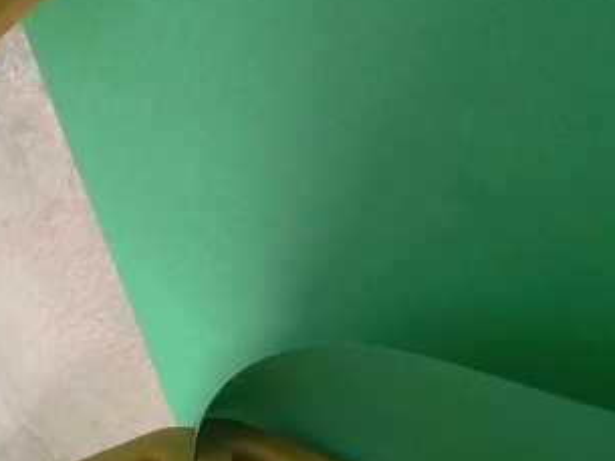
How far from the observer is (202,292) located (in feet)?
0.346

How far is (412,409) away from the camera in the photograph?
0.077 m

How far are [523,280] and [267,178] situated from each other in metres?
0.028

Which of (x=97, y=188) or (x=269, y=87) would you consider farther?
(x=97, y=188)

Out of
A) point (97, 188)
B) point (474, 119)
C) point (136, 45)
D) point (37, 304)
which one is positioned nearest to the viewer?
point (474, 119)

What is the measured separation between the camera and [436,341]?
0.079 m

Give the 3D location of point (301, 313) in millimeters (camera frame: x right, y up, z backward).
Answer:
(-1, -9, -92)

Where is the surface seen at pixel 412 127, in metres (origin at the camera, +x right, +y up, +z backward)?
(0.009, 0.009, -0.068)

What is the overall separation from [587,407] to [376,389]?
2.0 cm

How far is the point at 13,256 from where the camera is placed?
15.0 centimetres

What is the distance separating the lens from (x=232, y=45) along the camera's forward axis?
77mm

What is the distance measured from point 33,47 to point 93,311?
0.051 m

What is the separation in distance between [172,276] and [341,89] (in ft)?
0.157

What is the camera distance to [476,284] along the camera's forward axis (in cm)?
7.2

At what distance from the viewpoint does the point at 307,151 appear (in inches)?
3.06

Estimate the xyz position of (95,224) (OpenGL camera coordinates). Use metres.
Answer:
(-0.032, 0.001, -0.118)

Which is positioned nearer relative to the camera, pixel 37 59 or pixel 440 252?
pixel 440 252

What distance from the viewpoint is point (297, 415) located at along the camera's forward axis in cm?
8.7

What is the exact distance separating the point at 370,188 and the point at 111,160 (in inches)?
1.72

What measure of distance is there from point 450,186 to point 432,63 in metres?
0.011

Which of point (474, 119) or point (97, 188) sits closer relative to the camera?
point (474, 119)

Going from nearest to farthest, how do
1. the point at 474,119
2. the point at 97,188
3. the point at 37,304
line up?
the point at 474,119
the point at 97,188
the point at 37,304

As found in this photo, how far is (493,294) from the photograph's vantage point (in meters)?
0.072
